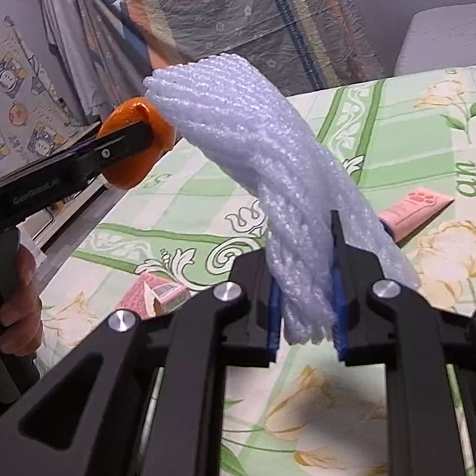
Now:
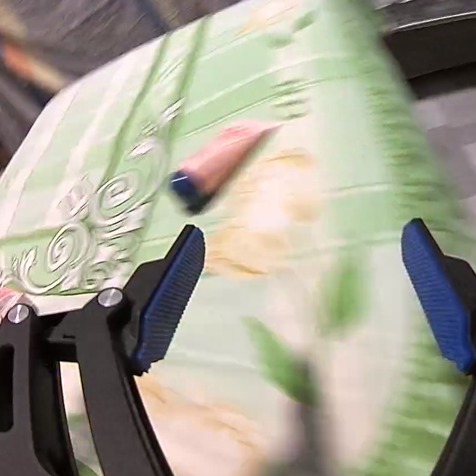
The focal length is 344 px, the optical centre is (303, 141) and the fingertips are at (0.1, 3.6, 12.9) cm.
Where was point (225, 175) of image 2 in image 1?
[413, 232]
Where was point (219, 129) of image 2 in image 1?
[403, 192]
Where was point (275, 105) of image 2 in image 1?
[452, 181]
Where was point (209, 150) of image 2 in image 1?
[400, 209]
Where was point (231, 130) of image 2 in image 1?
[416, 196]
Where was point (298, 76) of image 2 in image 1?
[471, 160]
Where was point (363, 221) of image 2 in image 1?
out of view
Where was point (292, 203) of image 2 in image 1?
[463, 262]
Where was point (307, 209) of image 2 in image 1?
[474, 269]
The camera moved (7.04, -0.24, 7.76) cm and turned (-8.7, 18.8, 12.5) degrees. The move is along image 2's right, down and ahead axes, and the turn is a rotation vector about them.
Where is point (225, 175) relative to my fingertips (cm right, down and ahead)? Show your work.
In image 1: (413, 232)
Lens distortion: too large to triangulate
Estimated depth ~ 26.8 cm
Right of the camera = (x - centre x) * depth / focal length = (225 - 303) * 26.8 / 344 = -6.1 cm
Down from the camera = (y - centre y) * depth / focal length = (175 - 141) * 26.8 / 344 = 2.6 cm
From the fingertips = (right, down, depth) - fingertips = (-6.1, 2.6, 26.8) - (0.1, 3.6, 12.9) = (-6.2, -1.0, 13.9) cm
Between the fingers? no
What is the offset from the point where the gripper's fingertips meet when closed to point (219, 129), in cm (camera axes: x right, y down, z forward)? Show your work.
In image 1: (403, 192)
Lens distortion: too large to triangulate
Estimated depth ~ 32.7 cm
Right of the camera ~ -8.2 cm
Down from the camera ~ -1.2 cm
From the fingertips = (right, down, depth) - fingertips = (-8.2, -1.2, 32.7) - (0.1, 3.6, 12.9) = (-8.3, -4.8, 19.8) cm
Between the fingers? no
